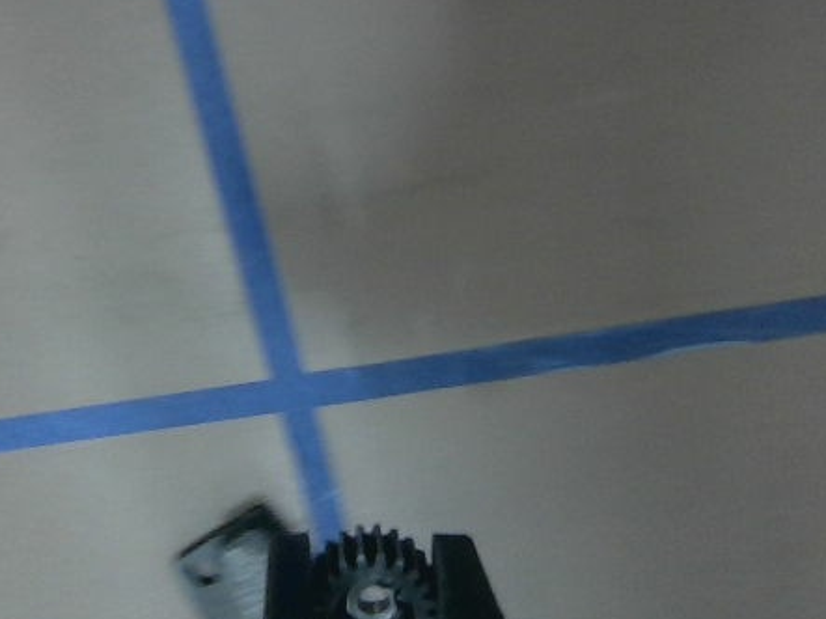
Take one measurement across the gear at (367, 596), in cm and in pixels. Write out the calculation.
Physical span: about 1.9 cm
Edges: (315, 599), (432, 594)
Span in pixels = sqrt((432 - 315)^2 + (599 - 594)^2) = 117 px
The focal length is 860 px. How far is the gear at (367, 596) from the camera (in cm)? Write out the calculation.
Depth = focal length * physical span / span in pixels = 860 * 1.9 / 117 = 14.0 cm
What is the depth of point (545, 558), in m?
0.242
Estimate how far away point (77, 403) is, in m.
0.242
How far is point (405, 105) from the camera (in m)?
0.214
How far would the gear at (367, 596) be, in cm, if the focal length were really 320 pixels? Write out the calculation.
Depth = focal length * physical span / span in pixels = 320 * 1.9 / 117 = 5.2 cm
